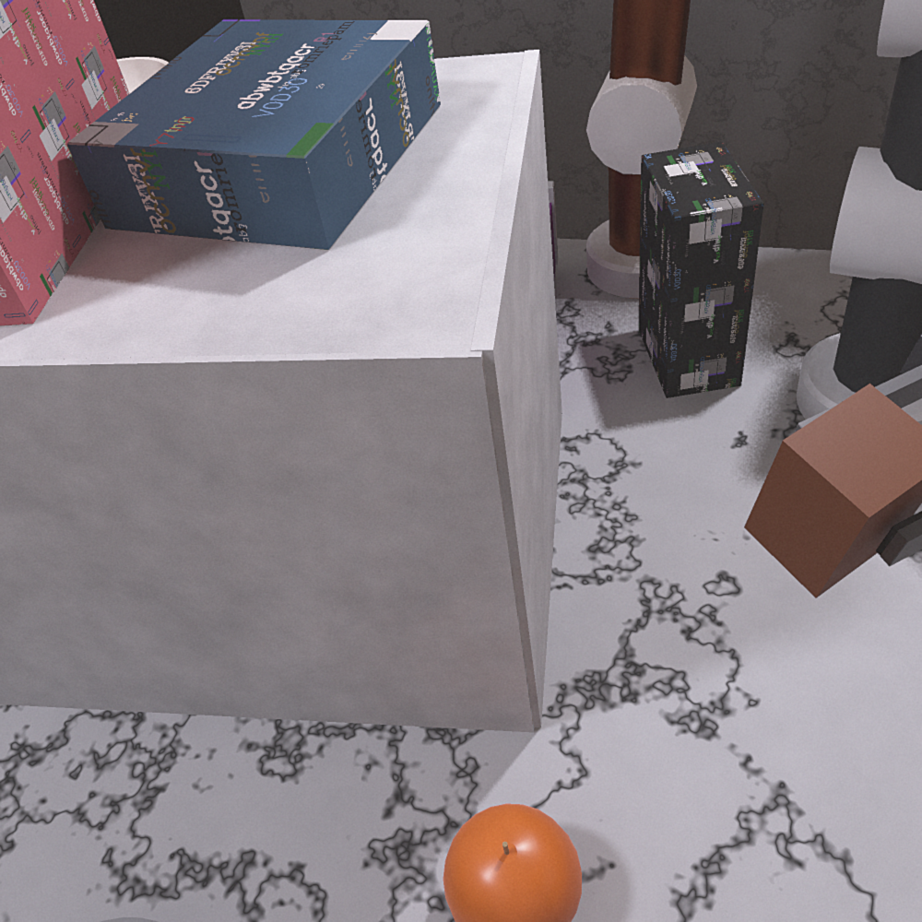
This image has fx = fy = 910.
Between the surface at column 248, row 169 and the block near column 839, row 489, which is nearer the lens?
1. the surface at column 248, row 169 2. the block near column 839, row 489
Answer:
2
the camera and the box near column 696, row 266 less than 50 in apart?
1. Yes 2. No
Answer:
1
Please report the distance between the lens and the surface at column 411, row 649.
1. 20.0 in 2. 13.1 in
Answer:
1
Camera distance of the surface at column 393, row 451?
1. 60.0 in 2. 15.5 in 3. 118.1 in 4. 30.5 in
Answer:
2
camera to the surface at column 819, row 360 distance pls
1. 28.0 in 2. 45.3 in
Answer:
1
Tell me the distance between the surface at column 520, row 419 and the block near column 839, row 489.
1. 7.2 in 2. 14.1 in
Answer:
1
